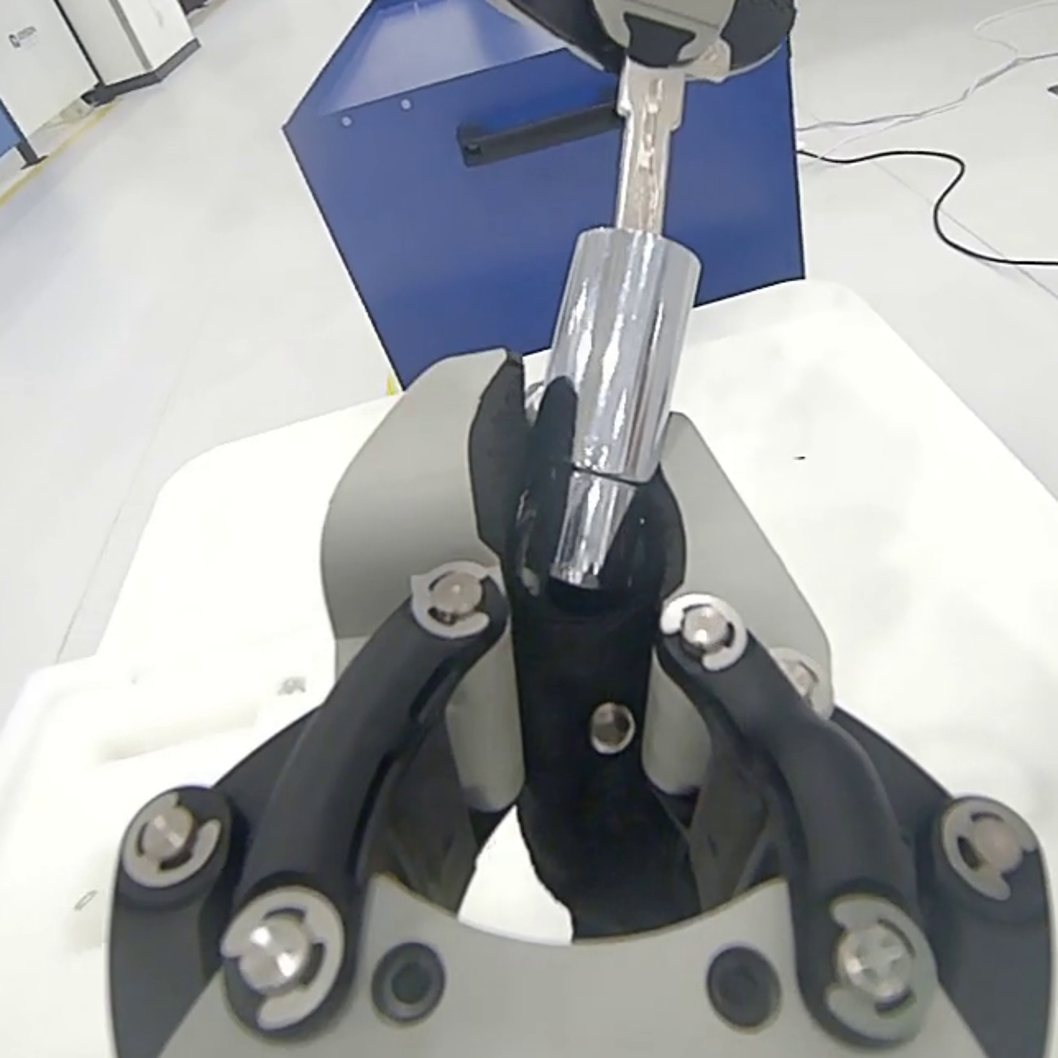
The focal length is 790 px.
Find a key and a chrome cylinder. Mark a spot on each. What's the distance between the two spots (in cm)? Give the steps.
Key: pixel (646, 153), depth: about 12.3 cm
Chrome cylinder: pixel (615, 388), depth: about 10.7 cm
Gap in the image plane: about 3.8 cm
Depth gap = 12.3 - 10.7 = 1.6 cm
Distance = sqrt(gap in the image plane^2 + depth gap^2) = sqrt(3.8^2 + 1.6^2) = 4.1 cm
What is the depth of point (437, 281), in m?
0.703
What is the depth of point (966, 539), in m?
0.428
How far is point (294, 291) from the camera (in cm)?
235.9
